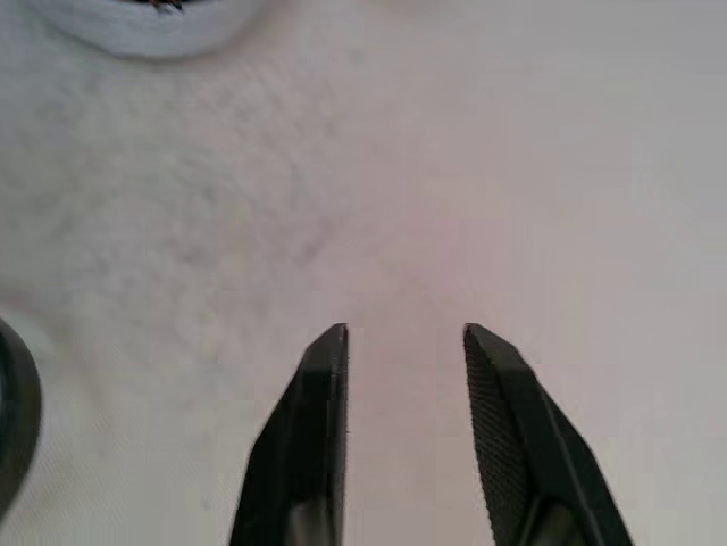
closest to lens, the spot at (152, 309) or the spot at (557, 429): The spot at (557, 429).
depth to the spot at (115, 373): 129 mm.
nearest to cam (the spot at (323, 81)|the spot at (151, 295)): The spot at (151, 295).
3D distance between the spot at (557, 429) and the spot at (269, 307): 103 mm.
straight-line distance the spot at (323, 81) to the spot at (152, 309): 108 mm.
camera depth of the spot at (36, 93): 139 mm.
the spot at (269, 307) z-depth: 152 mm.
